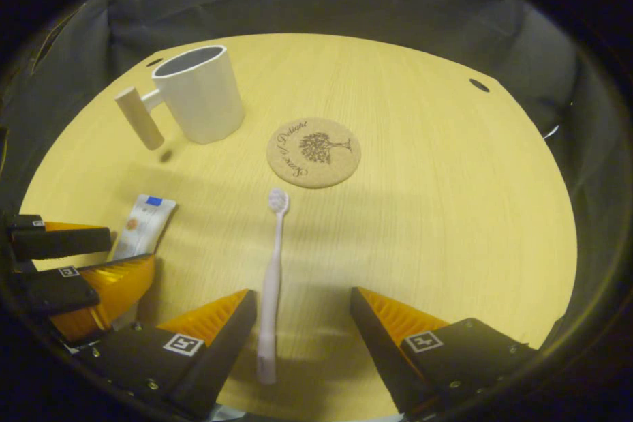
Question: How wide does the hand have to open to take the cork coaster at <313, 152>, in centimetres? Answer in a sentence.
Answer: The span of the cork coaster at <313, 152> from edge to edge is 9.3cm.

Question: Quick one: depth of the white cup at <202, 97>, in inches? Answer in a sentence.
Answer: In camera coordinates, the white cup at <202, 97> has a depth of 6.6in.

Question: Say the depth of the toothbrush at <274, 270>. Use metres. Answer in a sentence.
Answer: The distance between the lens and the toothbrush at <274, 270> is 0.164m.

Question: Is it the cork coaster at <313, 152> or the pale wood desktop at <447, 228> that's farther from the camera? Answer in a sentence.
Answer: As for the cork coaster at <313, 152> and the pale wood desktop at <447, 228>, the farther away is the cork coaster.

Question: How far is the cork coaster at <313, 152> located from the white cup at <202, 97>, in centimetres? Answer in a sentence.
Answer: The distance of the cork coaster at <313, 152> from the white cup at <202, 97> is about 12.4cm.

